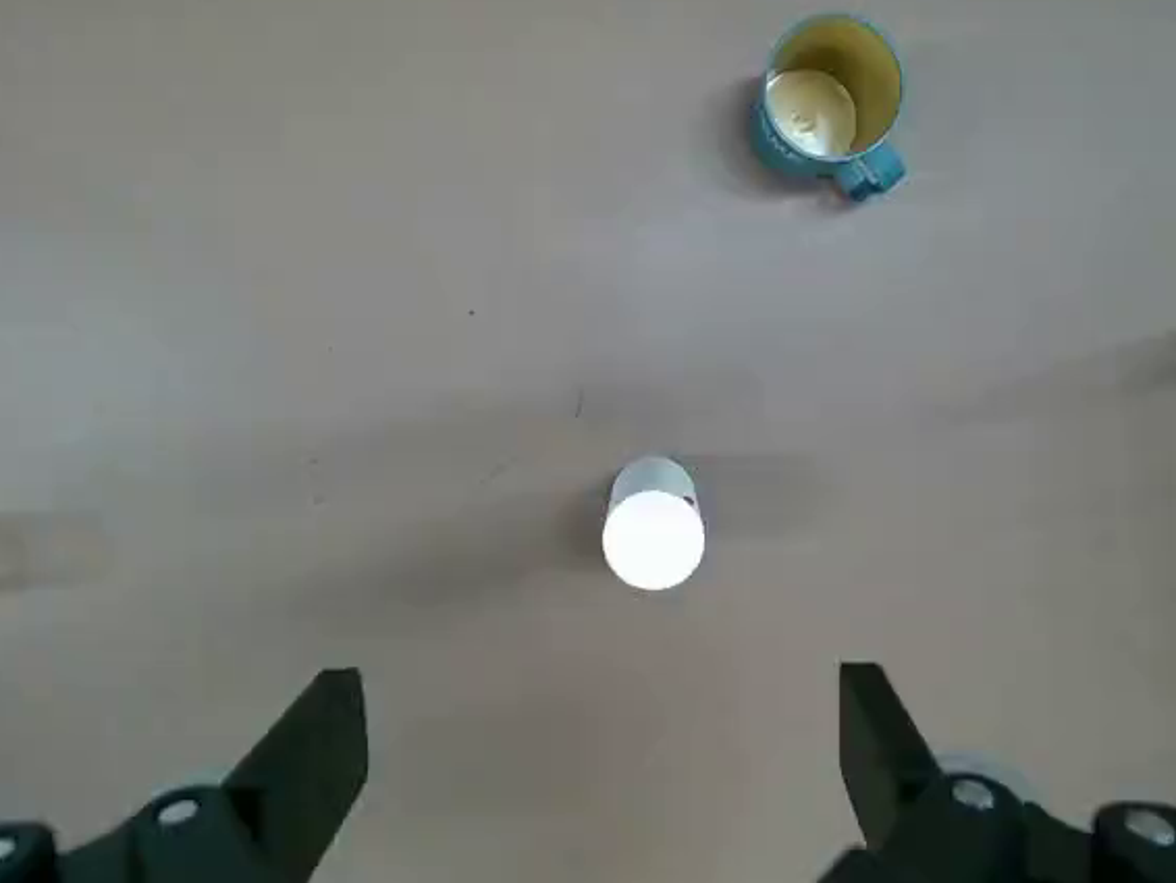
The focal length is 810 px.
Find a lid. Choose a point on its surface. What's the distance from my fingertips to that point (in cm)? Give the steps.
Where the fingertips would meet: pixel (609, 669), depth ≈ 15.6 cm
Lid: pixel (651, 524), depth ≈ 43.9 cm
Forward = object depth - fingertip depth = 43.9 - 15.6 = 28.3 cm
Right of the fingertips ≈ 0.8 cm
Down from the fingertips ≈ 2.0 cm
Distance = √(forward² + right² + down²) = √(28.3² + 0.8² + 2.0²) = 28.4 cm
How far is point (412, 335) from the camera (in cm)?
55.8
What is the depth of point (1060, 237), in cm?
55.0
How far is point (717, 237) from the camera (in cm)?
55.1
